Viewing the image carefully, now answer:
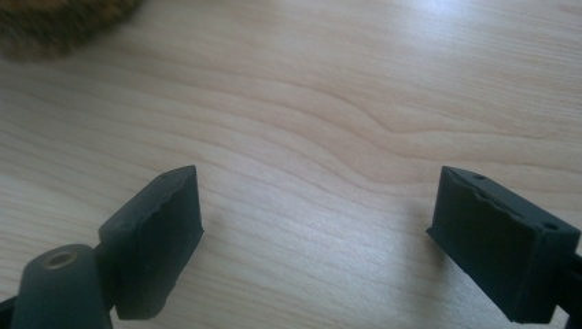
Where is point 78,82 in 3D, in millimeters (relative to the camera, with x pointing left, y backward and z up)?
(104, -146, 41)

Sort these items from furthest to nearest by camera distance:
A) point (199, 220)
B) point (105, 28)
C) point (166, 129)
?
1. point (105, 28)
2. point (166, 129)
3. point (199, 220)

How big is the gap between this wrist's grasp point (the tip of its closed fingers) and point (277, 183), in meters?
0.014

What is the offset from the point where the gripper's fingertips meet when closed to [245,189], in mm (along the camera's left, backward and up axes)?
(26, -2, -1)

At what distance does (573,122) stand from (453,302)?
95 mm

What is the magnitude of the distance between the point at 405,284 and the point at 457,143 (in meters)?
0.062

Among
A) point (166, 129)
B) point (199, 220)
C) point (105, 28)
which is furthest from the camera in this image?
point (105, 28)

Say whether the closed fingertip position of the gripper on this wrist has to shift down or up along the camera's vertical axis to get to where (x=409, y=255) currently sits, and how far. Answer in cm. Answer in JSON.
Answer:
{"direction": "down", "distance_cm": 2.2}

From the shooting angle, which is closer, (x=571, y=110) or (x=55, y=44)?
(x=571, y=110)

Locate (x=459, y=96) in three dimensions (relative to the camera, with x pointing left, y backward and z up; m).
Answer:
(-0.076, -0.132, 0.031)

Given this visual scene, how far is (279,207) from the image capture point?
0.111m

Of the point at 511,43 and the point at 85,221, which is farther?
the point at 511,43

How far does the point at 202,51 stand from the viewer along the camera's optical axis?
15.3cm

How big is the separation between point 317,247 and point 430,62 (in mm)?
105

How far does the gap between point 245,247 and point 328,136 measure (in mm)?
56

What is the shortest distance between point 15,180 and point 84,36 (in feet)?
0.280

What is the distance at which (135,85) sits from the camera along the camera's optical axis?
0.143 metres

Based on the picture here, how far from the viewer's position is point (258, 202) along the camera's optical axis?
4.41 inches

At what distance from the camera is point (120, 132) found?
130mm

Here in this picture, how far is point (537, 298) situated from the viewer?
0.063 m

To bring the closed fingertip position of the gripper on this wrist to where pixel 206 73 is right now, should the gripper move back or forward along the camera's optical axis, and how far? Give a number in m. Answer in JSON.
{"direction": "forward", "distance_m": 0.033}

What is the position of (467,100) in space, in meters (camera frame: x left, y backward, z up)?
(-0.079, -0.131, 0.029)

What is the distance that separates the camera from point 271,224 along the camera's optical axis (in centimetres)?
10.8

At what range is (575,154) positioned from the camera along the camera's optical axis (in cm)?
11.6

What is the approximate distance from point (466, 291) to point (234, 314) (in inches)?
2.93

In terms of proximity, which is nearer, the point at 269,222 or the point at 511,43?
the point at 269,222

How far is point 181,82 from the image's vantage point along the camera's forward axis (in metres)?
0.143
